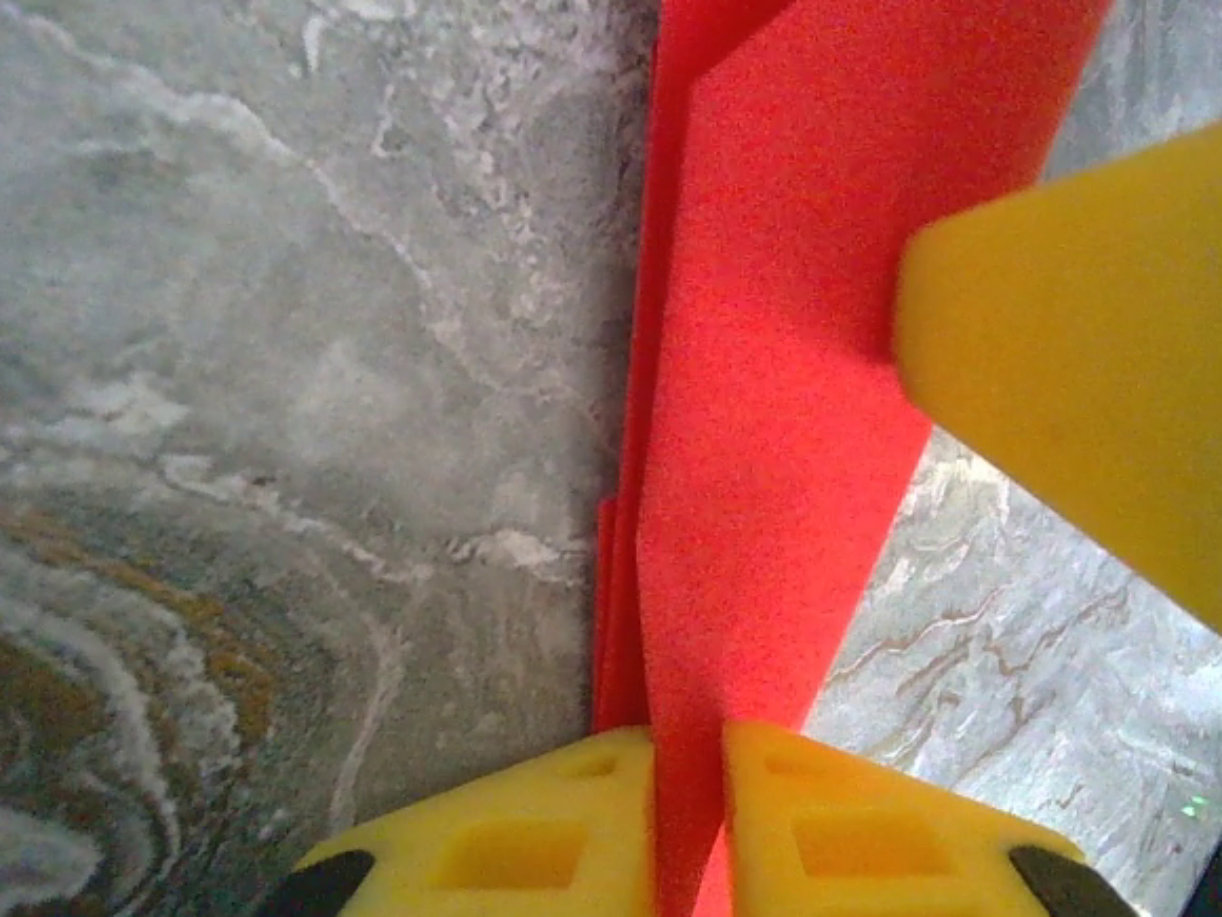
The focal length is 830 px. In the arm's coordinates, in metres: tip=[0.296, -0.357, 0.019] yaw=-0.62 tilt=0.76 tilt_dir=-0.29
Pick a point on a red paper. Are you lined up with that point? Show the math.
Red paper: pixel (845, 98)
Spot straight below the gripper: (683, 767)
Error right in the image ≈ 0.011 m
Error up in the image ≈ 0.071 m
Image right, in the arm's axes = (cos(yaw), sin(yaw)) = (cos(-0.62), sin(-0.62)) = (0.814, -0.581)
Image up, in the arm's axes = (-sin(yaw), cos(yaw)) = (0.581, 0.814)
Move = error right · image right + error up · image up = 0.011 · (0.814, -0.581) + 0.071 · (0.581, 0.814) = (0.050, 0.051) m
Goal = tip + move = (0.296, -0.357) + (0.050, 0.051) = (0.346, -0.306) m
Length of the move = √(0.050² + 0.051²) = 0.071 m
Lined up (within 0.02 m)? 0.071 ≥ 0.02, so no
